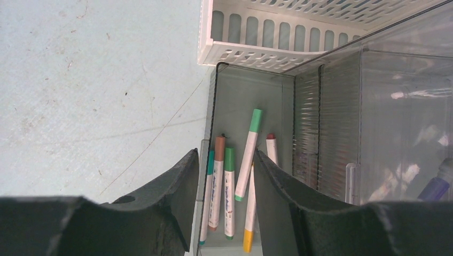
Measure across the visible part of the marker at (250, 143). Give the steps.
Actual size ≈ 12.2 cm
Edge pixels: (238, 200), (258, 109)
Size in the image = √((258 - 238)² + (200 - 109)²) = 93 px
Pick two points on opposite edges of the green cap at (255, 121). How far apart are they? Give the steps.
Actual size ≈ 3.0 cm
Edge pixels: (253, 132), (258, 109)
Size in the image = √((258 - 253)² + (132 - 109)²) = 24 px
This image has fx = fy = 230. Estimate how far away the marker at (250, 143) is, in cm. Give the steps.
Distance from the camera = focal length · actual size / size in the image = 230 · 12.2 / 93 = 30.2 cm
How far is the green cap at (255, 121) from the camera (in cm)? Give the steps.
Distance from the camera = focal length · actual size / size in the image = 230 · 3.0 / 24 = 28.8 cm
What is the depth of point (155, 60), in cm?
28.6
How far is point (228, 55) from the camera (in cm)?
24.6
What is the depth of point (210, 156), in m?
0.296
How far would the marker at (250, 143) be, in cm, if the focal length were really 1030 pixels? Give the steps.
Distance from the camera = focal length · actual size / size in the image = 1030 · 12.2 / 93 = 135.1 cm
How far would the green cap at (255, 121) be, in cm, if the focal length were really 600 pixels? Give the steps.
Distance from the camera = focal length · actual size / size in the image = 600 · 3.0 / 24 = 75.0 cm
